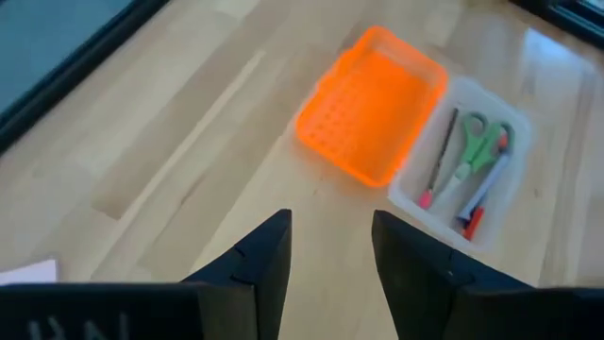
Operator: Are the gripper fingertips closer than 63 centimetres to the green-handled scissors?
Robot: yes
